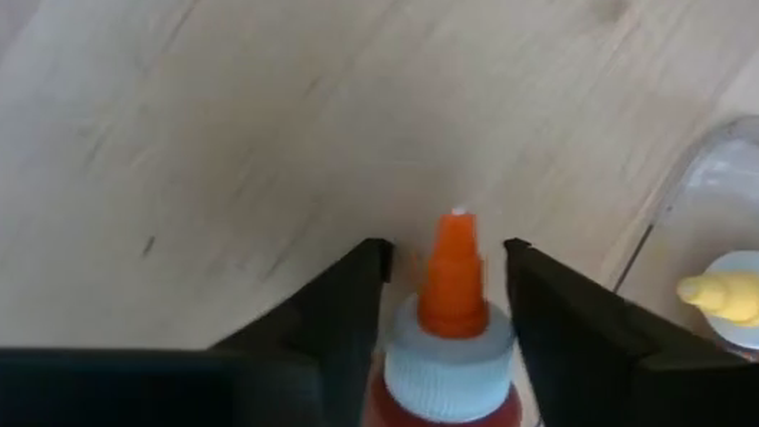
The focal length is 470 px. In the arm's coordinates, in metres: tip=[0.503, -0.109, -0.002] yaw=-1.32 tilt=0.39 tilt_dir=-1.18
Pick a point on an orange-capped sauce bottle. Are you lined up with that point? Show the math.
Orange-capped sauce bottle: pixel (447, 338)
Where the gripper would land: (441, 260)
Gap right in the image ≈ -0.009 m
Gap up in the image ≈ -0.005 m
Image right, in the arm's axes = (cos(yaw), sin(yaw)) = (cos(-1.32), sin(-1.32)) = (0.248, -0.969)
Image up, in the arm's axes = (-sin(yaw), cos(yaw)) = (0.969, 0.248)
Move = gap right × image right + gap up × image up = -0.009 × (0.248, -0.969) + (-0.005) × (0.969, 0.248) = (-0.007, 0.007) m
Goal = tip + move = (0.503, -0.109) + (-0.007, 0.007) = (0.496, -0.102) m
Length of the move = √((-0.007)² + 0.007²) = 0.010 m
Lined up (within 0.02 m)? 0.010 < 0.02, so yes
